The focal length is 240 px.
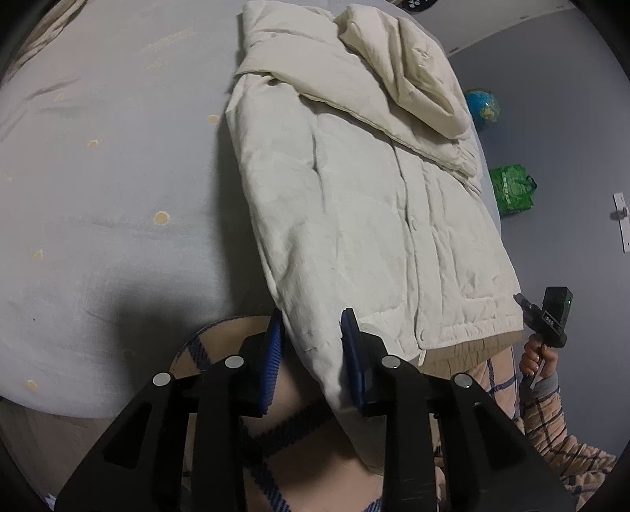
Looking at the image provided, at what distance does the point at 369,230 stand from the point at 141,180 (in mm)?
216

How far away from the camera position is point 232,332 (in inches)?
5.61

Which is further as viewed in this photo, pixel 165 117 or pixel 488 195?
pixel 488 195

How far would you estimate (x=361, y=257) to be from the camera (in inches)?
8.56

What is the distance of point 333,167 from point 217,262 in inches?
5.35

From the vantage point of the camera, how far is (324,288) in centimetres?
11.1

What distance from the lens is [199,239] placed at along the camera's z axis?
18.9cm

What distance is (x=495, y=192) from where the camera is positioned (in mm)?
1162

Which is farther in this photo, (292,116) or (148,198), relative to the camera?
(292,116)

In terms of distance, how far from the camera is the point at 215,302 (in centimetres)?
19.0

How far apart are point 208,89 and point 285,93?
0.091 meters

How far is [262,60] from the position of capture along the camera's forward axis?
0.188 meters

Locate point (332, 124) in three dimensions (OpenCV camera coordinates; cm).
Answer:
(1.9, -14.7, 23.9)

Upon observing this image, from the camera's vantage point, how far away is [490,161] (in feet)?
4.508

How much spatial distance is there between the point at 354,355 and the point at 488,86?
2.389m

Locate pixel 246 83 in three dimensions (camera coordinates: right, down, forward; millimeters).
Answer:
(-68, -171, 187)

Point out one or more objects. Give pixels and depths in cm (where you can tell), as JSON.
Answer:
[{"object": "big bed", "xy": [98, 189]}, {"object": "puffy cream jacket", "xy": [354, 204], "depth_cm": 22.4}]

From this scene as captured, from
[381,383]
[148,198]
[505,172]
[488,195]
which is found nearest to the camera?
[381,383]
